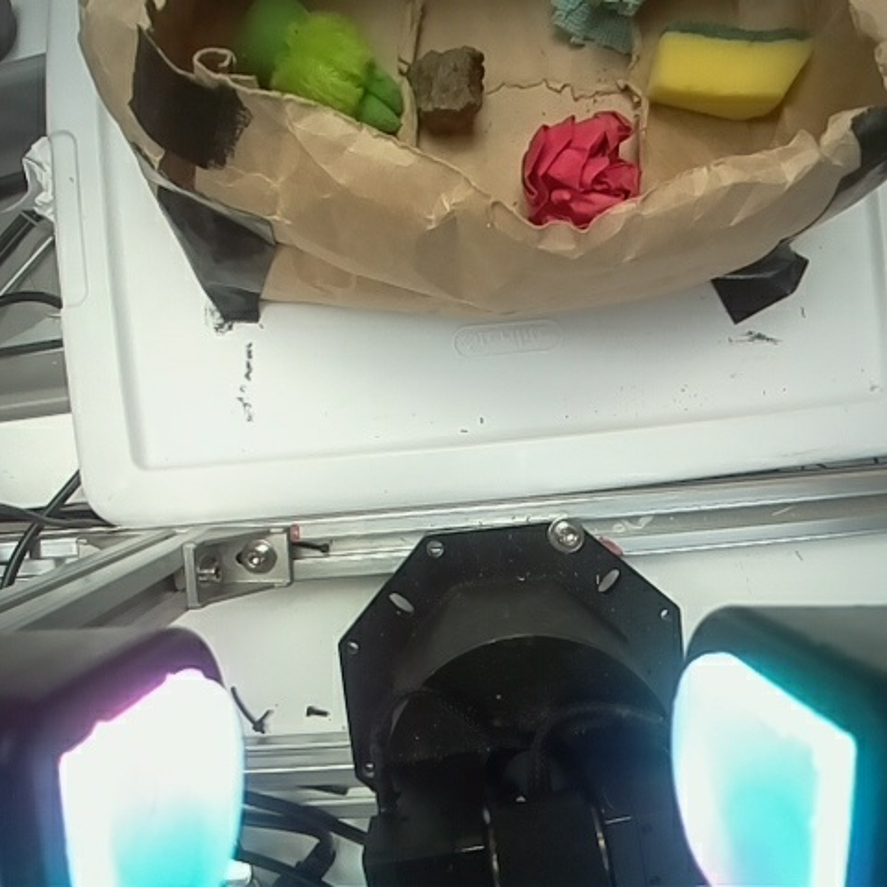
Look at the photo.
Width across the rock at pixel x=448, y=85, please.
Answer: 0.03 meters
Tell me the distance from the camera to the rock at pixel x=448, y=85.
Answer: 0.25 meters
Depth estimate for the white board at pixel x=522, y=398, please.
Answer: 0.29 meters
